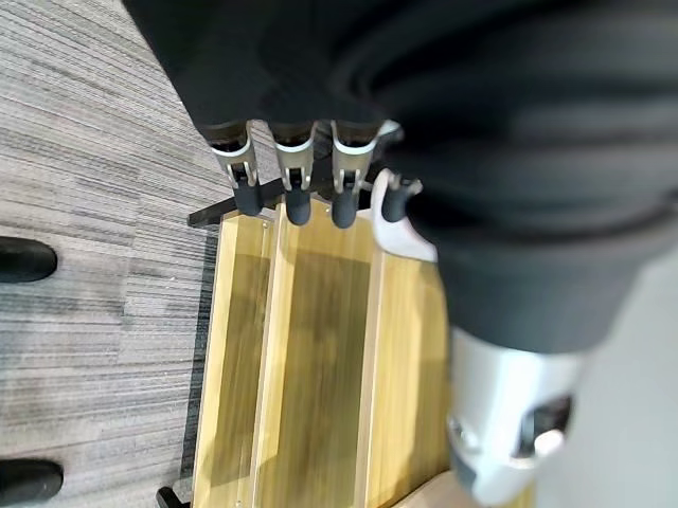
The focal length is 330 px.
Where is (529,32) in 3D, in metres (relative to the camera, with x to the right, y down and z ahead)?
(0.021, -0.027, 0.037)

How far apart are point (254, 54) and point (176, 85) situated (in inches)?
0.95

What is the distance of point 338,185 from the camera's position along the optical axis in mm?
158

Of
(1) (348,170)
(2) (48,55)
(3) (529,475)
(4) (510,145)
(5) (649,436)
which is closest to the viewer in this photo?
(4) (510,145)

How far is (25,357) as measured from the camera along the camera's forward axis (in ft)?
1.614

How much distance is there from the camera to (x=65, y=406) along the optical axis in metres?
0.524

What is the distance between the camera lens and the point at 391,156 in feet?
0.202

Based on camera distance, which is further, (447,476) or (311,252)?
(311,252)

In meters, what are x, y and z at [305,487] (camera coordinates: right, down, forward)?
(-0.057, 0.303, 0.469)

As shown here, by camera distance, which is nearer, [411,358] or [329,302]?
[411,358]

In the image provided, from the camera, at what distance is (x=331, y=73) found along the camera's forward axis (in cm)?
6.2

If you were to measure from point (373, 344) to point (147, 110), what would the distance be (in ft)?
1.979

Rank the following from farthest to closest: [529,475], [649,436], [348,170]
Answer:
[649,436], [348,170], [529,475]

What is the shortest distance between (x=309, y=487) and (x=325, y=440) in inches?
2.52

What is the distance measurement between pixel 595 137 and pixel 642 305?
1.459 feet

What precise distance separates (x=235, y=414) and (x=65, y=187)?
47.4 centimetres

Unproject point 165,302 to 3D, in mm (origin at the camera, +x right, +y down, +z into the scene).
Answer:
(-341, 52, 625)

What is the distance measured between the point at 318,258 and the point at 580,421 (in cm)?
39.1

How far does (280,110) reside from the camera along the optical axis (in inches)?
3.14

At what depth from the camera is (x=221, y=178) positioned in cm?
69.4

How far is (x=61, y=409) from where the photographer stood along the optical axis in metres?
0.523

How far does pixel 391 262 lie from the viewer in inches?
12.87

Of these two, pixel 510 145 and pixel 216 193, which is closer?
pixel 510 145
